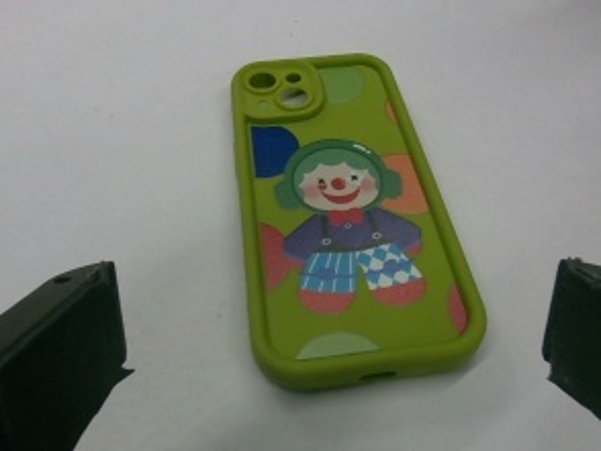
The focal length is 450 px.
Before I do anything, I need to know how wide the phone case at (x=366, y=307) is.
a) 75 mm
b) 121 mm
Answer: a
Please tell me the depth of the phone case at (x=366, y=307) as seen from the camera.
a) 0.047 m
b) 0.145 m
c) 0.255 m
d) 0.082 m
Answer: b
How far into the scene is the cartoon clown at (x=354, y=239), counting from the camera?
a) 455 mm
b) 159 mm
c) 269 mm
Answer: b
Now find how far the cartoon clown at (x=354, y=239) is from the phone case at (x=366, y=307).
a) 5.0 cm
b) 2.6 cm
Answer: b
